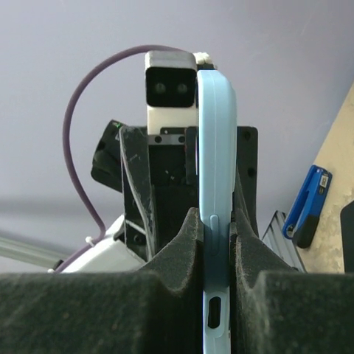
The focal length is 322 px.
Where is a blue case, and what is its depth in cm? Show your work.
Pixel: (215, 170)
Edges: (199, 211), (231, 210)
Apparent span = √((231 - 199)² + (211 - 210)²) = 32 px
Real span ≈ 1.2 cm
Depth = focal length × real span / apparent span = 322 × 1.2 / 32 = 12.1 cm
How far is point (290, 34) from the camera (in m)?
0.600
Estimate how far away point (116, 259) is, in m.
0.403
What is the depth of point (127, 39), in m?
0.595
